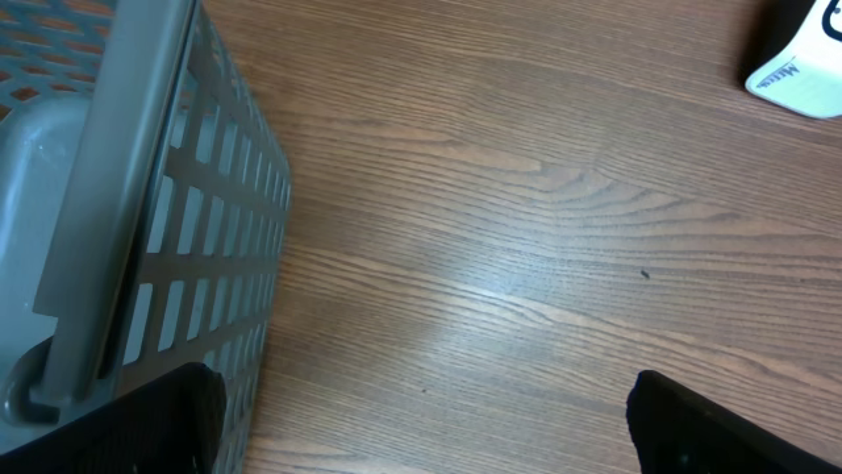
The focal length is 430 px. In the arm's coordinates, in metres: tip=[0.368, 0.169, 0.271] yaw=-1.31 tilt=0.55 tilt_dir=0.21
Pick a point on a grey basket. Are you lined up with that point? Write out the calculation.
Grey basket: at (145, 169)
Going straight down, the gripper lands at: (411, 308)
Error right in the image ≈ -0.069 m
Error up in the image ≈ 0.053 m
Image right, in the arm's axes = (cos(yaw), sin(yaw)) = (cos(-1.31), sin(-1.31)) = (0.258, -0.966)
Image up, in the arm's axes = (-sin(yaw), cos(yaw)) = (0.966, 0.258)
Move = error right · image right + error up · image up = -0.069 · (0.258, -0.966) + 0.053 · (0.966, 0.258) = (0.033, 0.080) m
New position = tip + move = (0.368, 0.169) + (0.033, 0.080) = (0.401, 0.249) m
Length of the move = √(0.033² + 0.080²) = 0.087 m
Lined up (within 0.02 m)? 0.087 ≥ 0.02, so no
